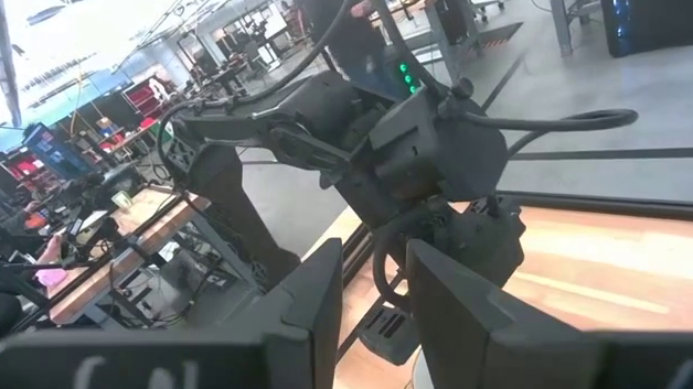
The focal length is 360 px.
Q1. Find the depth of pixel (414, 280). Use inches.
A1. It's about 3.8in away.

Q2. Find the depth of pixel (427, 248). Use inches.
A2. It's about 3.7in away.

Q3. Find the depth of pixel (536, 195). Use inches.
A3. It's about 25.8in away.

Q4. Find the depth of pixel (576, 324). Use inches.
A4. It's about 17.7in away.

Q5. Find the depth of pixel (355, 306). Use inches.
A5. It's about 27.5in away.

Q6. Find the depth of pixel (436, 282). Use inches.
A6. It's about 3.2in away.

